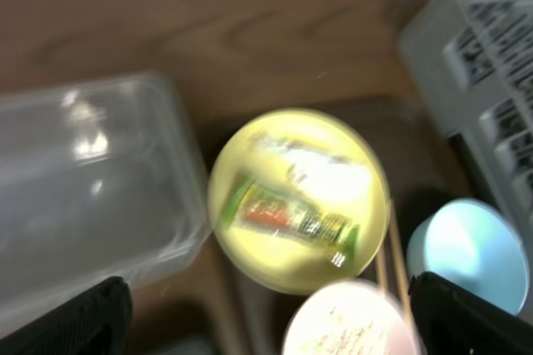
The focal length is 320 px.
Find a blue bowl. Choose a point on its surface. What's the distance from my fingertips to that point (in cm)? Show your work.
Where the fingertips would meet: pixel (264, 291), depth ≈ 9.5 cm
Blue bowl: pixel (466, 243), depth ≈ 36.3 cm
Forward = object depth − fingertip depth = 36.3 − 9.5 = 26.8 cm
Right of the fingertips ≈ 22.7 cm
Down from the fingertips ≈ 4.0 cm
Total distance = √(forward² + right² + down²) = √(26.8² + 22.7² + 4.0²) = 35.3 cm
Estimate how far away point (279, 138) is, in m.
0.350
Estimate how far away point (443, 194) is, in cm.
38.7
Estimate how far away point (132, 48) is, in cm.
35.5
